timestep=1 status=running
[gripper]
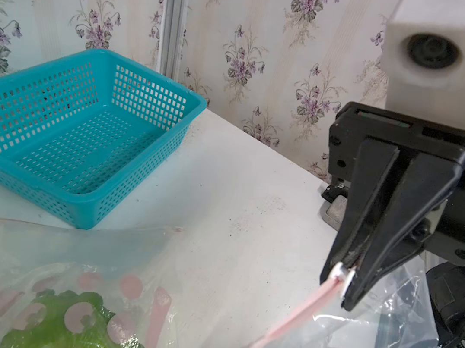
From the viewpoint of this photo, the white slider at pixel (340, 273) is 14cm away.
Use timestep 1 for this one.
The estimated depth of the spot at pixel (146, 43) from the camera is 79cm.
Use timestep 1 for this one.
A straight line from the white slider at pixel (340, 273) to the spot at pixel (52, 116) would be 59cm long.
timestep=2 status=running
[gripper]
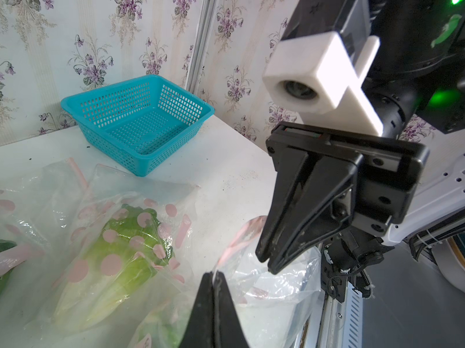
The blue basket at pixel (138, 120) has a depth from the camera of 63cm.
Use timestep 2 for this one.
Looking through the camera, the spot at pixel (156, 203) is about 35cm away.
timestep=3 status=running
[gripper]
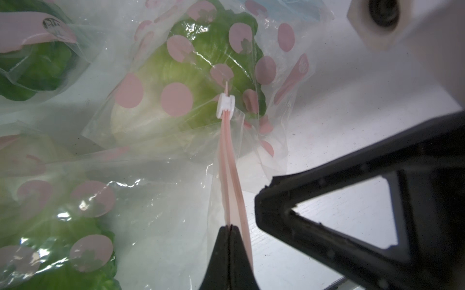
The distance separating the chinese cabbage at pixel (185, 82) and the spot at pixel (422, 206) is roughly 15cm.
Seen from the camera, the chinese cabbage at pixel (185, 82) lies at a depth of 13cm.
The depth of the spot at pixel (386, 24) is 7cm.
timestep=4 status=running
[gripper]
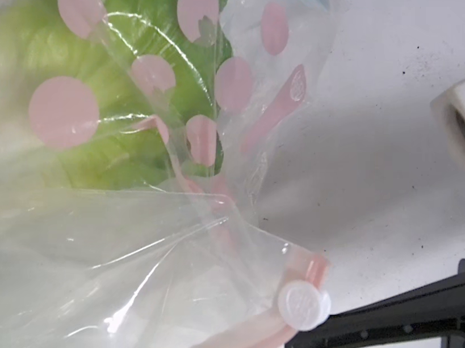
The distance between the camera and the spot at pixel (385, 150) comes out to 36cm.
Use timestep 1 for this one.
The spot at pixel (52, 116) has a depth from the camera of 56cm.
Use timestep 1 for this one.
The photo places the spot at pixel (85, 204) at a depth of 36cm.
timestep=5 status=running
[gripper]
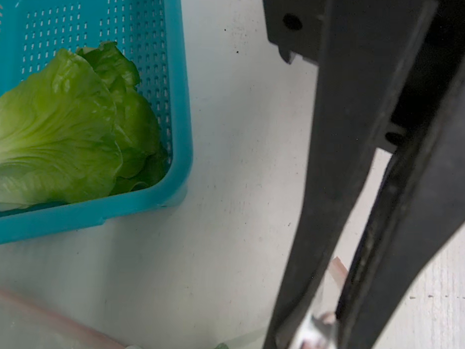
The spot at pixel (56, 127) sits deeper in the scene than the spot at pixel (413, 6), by 22cm.
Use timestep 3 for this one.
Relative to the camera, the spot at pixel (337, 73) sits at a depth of 26cm.
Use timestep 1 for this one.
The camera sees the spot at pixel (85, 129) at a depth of 60cm.
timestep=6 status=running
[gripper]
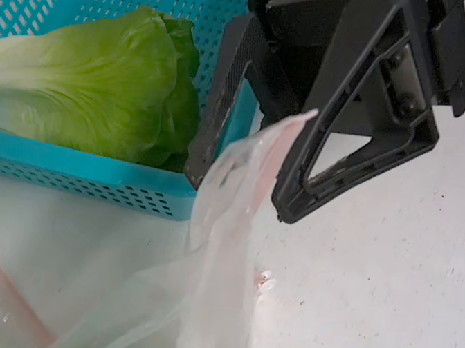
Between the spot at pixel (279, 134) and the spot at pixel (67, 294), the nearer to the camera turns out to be the spot at pixel (279, 134).
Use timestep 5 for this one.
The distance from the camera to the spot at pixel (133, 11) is 44cm.
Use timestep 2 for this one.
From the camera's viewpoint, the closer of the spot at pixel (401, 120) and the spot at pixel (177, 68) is the spot at pixel (401, 120).
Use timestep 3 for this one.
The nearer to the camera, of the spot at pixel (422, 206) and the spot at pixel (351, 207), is the spot at pixel (422, 206).
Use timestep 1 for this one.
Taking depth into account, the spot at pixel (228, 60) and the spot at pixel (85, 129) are 40cm apart.
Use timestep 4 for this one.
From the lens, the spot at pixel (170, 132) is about 18cm away.
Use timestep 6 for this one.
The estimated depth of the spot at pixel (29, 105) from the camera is 34cm.
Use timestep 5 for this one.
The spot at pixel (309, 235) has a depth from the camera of 7cm.
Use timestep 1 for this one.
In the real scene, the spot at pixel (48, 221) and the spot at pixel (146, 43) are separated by 53cm, point to point.
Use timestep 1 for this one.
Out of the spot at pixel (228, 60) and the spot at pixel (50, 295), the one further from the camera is the spot at pixel (228, 60).
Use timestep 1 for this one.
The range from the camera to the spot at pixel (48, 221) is 43cm.
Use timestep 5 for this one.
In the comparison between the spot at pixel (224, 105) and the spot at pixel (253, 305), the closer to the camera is the spot at pixel (253, 305).
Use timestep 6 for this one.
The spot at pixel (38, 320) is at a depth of 32cm.
